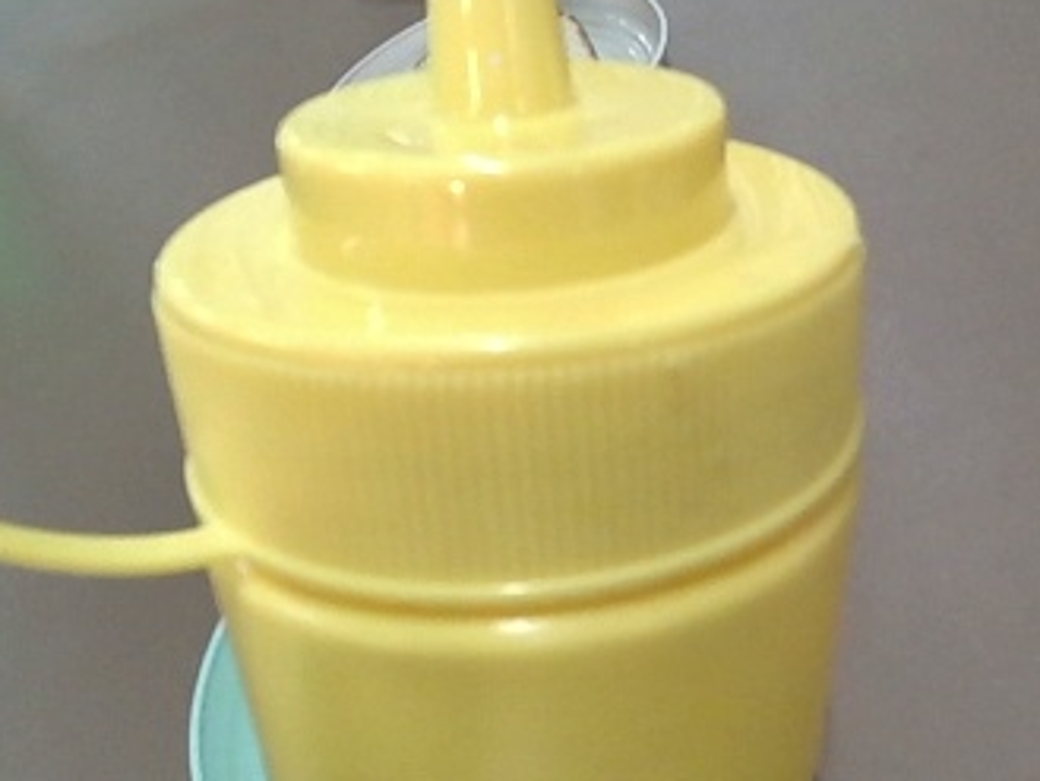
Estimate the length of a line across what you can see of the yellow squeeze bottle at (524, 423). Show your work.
True size ≈ 5.0 cm
Endpoints: (181, 423), (858, 423)
Size in the image = 858 - 181 = 677 px
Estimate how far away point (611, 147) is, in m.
0.086
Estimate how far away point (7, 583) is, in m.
0.493
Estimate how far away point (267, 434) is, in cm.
8.3
